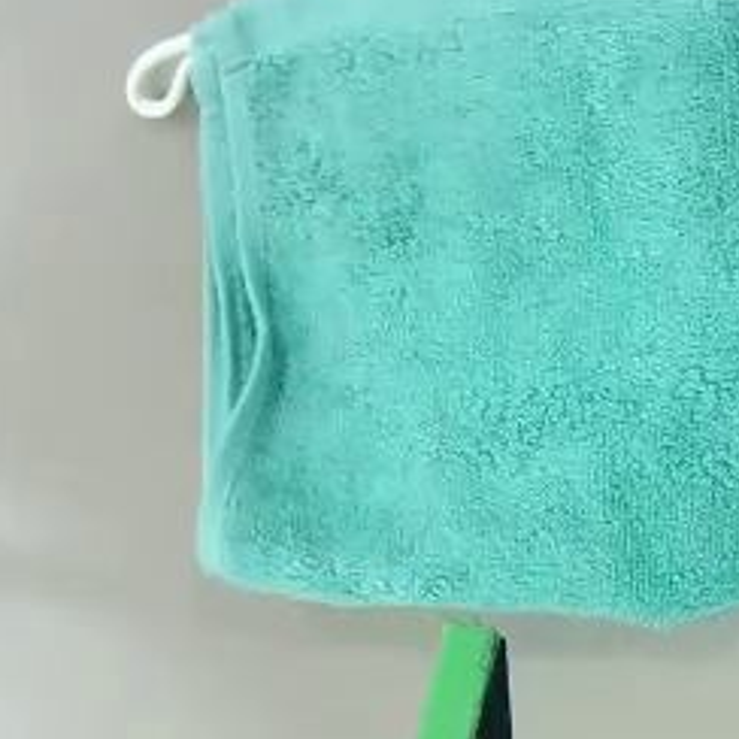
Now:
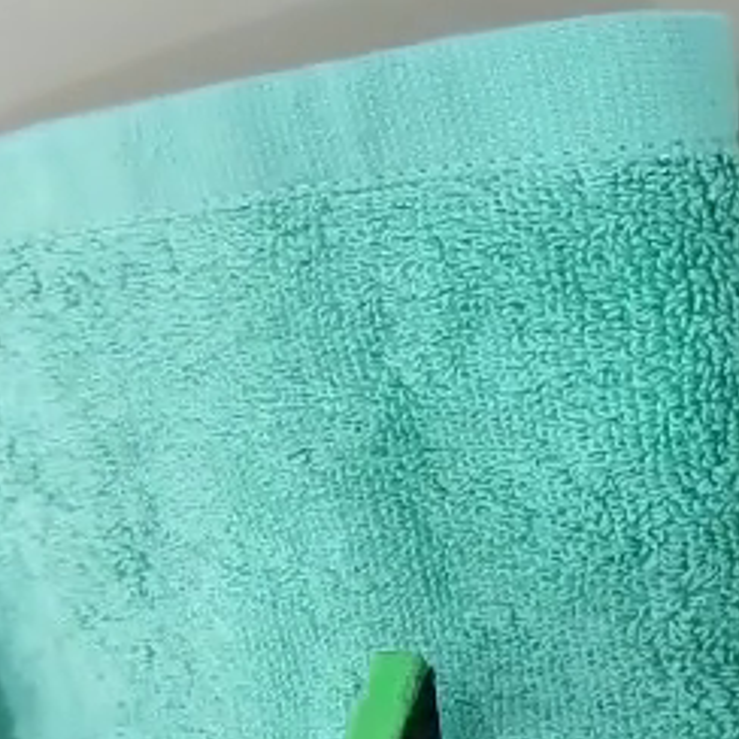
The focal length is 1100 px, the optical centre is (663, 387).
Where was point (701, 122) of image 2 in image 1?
out of view
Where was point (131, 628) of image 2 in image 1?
[392, 278]
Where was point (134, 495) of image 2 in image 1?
[409, 188]
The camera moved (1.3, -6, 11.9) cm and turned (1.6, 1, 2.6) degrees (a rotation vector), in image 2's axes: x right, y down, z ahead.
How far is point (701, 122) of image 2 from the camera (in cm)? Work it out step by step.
In image 1: out of view, so can't triangulate
Depth by eye ≈ 13.8 cm
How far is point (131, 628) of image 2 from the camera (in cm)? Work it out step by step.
In image 1: (392, 278)
Lens distortion: too large to triangulate
Depth by eye ≈ 16.6 cm
